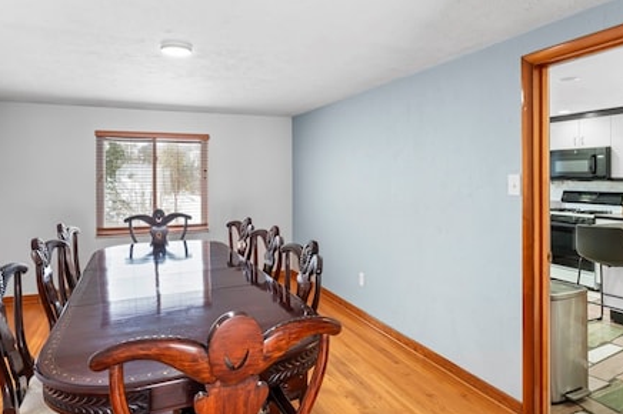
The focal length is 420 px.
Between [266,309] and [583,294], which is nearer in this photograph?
[266,309]

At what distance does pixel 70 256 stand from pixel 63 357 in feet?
7.43

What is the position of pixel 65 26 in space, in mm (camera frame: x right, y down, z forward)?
(-1340, -984, 2178)

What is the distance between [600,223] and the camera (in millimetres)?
5129

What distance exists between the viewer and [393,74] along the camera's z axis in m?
3.40

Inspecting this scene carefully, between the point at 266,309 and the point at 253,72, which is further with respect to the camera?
the point at 253,72

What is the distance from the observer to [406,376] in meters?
3.07

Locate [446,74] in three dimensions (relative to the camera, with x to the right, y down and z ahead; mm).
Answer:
(980, -970, 3030)

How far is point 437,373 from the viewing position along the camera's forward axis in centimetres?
312

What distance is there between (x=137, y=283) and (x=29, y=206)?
9.91 ft

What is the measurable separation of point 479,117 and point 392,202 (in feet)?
3.84

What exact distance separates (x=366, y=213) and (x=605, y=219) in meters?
3.21

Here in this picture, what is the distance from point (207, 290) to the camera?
7.71 ft

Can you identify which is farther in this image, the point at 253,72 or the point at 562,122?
the point at 562,122

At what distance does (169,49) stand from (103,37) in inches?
14.7

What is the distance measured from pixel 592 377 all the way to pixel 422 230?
1.50 m

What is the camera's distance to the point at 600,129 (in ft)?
18.3

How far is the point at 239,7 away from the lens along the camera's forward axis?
6.48 feet

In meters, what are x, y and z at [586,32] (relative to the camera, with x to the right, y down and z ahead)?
(1.39, -0.89, 2.10)

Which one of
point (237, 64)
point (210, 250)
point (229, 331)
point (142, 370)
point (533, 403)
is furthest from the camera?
point (210, 250)

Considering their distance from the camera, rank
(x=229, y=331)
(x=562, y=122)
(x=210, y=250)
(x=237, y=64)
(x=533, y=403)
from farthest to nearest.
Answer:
1. (x=562, y=122)
2. (x=210, y=250)
3. (x=237, y=64)
4. (x=533, y=403)
5. (x=229, y=331)

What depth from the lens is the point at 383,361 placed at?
330 centimetres

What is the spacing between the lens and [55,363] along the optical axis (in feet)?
4.76
